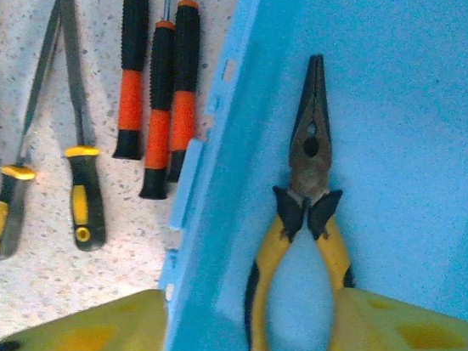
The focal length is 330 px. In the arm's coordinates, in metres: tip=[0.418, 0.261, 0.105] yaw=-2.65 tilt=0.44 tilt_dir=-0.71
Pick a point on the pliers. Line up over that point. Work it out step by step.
Pliers: at (307, 191)
Going straight down, the gripper lands at: (275, 243)
Error right in the image ≈ 0.016 m
Error up in the image ≈ 0.026 m
Image right, in the arm's axes = (cos(yaw), sin(yaw)) = (cos(-2.65), sin(-2.65)) = (-0.882, -0.472)
Image up, in the arm's axes = (-sin(yaw), cos(yaw)) = (0.472, -0.882)
Move = error right * image right + error up * image up = 0.016 * (-0.882, -0.472) + 0.026 * (0.472, -0.882) = (-0.002, -0.030) m
Target = tip + move = (0.418, 0.261) + (-0.002, -0.030) = (0.416, 0.231) m
Length of the move = sqrt((-0.002)^2 + (-0.030)^2) = 0.030 m
Lined up already (within 0.02 m)? 0.030 >= 0.02, so no
